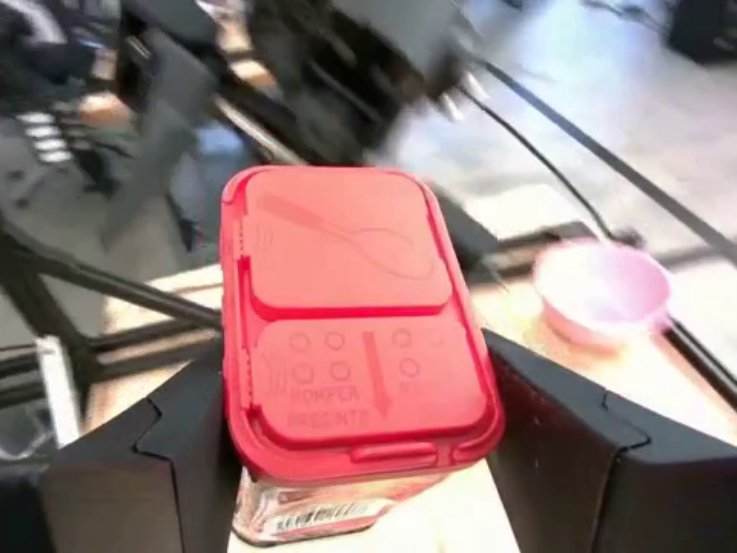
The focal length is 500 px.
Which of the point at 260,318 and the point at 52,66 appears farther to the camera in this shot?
the point at 52,66

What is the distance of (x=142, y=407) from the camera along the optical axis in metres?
0.069

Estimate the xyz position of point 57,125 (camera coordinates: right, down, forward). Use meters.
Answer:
(-1.007, -0.491, 1.518)

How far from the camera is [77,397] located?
62.1 cm

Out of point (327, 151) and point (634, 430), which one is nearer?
point (634, 430)

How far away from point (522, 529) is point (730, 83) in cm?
369.3

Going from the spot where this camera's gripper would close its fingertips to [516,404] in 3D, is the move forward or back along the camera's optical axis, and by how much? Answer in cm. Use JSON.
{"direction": "back", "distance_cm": 1.9}

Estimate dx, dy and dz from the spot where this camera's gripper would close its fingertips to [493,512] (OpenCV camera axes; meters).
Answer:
(0.121, 0.213, 0.392)

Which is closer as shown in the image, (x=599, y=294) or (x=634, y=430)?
(x=634, y=430)

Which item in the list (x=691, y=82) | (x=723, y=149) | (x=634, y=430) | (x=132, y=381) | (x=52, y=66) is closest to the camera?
(x=634, y=430)

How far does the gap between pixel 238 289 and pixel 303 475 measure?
0.103 feet

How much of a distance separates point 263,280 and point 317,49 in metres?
0.152

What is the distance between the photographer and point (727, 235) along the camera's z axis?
2.034 meters

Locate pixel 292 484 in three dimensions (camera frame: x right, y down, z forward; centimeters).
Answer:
(-1.2, 3.2, 7.5)

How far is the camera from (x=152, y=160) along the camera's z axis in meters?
0.182

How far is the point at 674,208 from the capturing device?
7.196ft

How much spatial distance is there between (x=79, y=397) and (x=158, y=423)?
0.685m

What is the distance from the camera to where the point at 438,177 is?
2.486 meters

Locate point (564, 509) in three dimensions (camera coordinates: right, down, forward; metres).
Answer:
(0.029, 0.035, 0.078)

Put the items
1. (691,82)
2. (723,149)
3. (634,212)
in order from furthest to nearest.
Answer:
(691,82)
(723,149)
(634,212)

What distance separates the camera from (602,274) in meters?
0.674

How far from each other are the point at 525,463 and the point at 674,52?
4065mm

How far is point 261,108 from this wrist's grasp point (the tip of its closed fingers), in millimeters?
142

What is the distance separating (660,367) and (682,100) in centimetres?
286.4

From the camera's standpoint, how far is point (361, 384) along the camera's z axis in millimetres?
80

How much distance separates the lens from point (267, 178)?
0.310 ft

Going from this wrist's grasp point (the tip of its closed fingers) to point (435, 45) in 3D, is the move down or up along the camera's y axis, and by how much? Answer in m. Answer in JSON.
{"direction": "up", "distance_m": 0.099}
